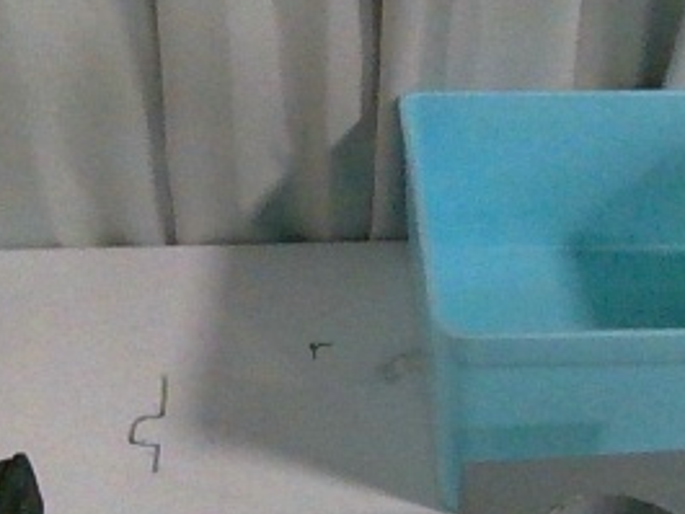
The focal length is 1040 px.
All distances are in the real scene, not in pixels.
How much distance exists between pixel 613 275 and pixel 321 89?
20.2 centimetres

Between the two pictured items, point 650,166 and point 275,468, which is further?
point 650,166

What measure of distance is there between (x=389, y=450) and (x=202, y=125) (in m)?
0.221

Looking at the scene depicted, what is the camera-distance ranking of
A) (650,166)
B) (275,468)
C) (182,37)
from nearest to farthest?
(275,468) → (182,37) → (650,166)

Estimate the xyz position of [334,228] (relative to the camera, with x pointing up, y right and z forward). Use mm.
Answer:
(18, -5, 641)

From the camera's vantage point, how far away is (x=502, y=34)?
1.844 ft

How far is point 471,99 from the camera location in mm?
580

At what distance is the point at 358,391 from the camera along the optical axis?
52.0 centimetres

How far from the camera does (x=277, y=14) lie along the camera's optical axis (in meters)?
0.557

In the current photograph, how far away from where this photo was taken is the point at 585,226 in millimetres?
626

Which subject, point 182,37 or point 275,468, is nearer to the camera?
point 275,468

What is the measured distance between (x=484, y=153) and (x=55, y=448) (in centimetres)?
28.7

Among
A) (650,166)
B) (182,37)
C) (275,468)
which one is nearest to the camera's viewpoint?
(275,468)

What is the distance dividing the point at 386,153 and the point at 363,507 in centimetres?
22.9

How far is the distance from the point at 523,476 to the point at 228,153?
311mm

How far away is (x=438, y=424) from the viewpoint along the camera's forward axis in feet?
1.414

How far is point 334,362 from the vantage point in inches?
21.27

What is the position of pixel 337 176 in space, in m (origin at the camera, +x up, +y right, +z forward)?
(0.048, -0.003, 0.618)

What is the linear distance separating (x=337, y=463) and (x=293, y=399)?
0.052 m

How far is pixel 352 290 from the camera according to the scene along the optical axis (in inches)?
23.53

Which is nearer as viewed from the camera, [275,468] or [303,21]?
[275,468]

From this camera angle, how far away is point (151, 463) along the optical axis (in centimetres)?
47.8

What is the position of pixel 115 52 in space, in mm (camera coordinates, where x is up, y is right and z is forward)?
(113, -126, 569)
